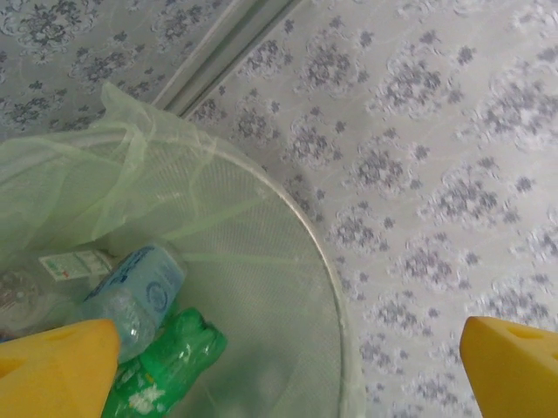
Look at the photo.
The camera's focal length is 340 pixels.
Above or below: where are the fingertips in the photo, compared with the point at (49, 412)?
above
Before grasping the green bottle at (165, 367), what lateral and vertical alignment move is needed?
left: 11.3 cm, then down: 19.7 cm
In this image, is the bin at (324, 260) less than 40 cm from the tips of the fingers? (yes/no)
yes
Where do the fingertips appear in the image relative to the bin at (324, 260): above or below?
below
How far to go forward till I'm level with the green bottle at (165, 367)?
roughly 15.2 cm
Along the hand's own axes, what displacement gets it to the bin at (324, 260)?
right: 3.0 cm, then down: 8.4 cm, then forward: 16.2 cm
